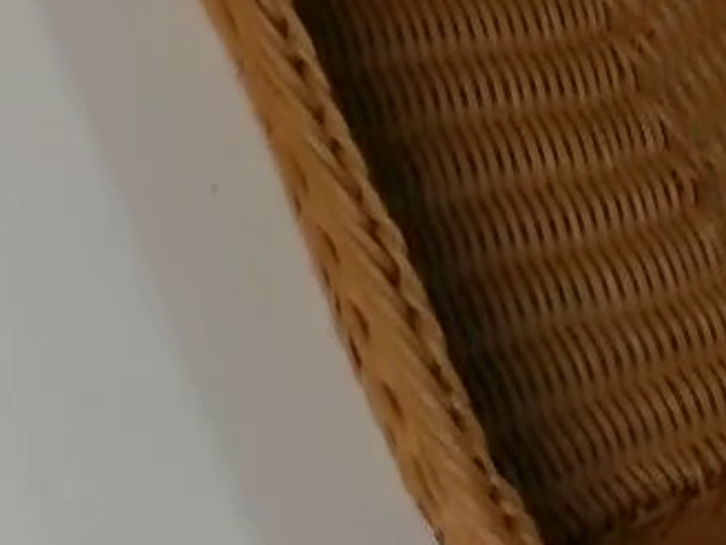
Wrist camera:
> Estimate the distance between the camera and the surface at (481, 275). Report lengths in centimetres. Round it.
Roughly 42 cm
> what depth is the surface at (565, 417) at
Report lengths in centimetres. Round it.
Roughly 41 cm
> What depth does the camera see the surface at (173, 98) at, in centimetres? Round it.
Roughly 42 cm
> Measure how far the surface at (565, 417) and the surface at (173, 98) are from each other. Report lengths in centimetres. Round it.
Roughly 15 cm
> How distant is the surface at (481, 275) from the surface at (640, 508), in centimetres? Round it.
Roughly 9 cm
